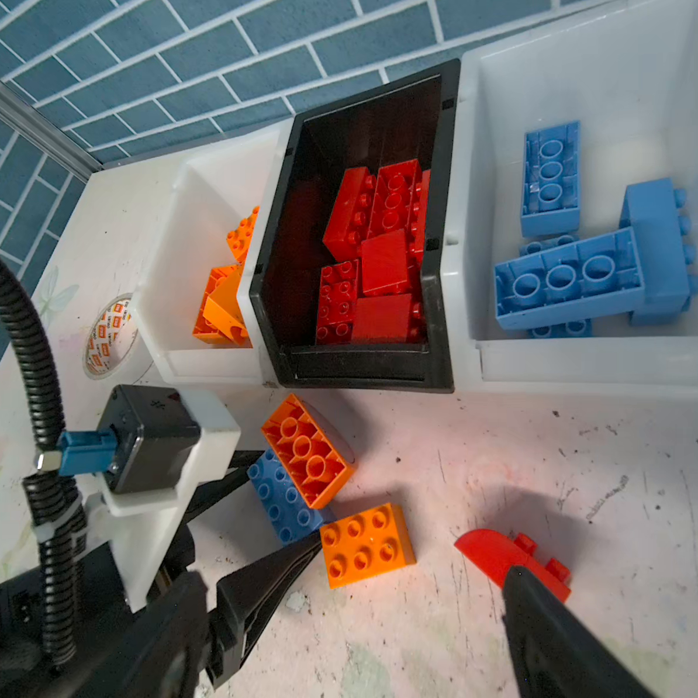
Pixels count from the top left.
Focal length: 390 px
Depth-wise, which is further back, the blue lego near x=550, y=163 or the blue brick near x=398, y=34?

blue brick

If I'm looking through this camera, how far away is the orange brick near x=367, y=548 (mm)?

225

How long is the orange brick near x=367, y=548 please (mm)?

51

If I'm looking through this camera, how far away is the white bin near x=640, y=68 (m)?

0.218

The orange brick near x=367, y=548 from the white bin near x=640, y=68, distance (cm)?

29.3

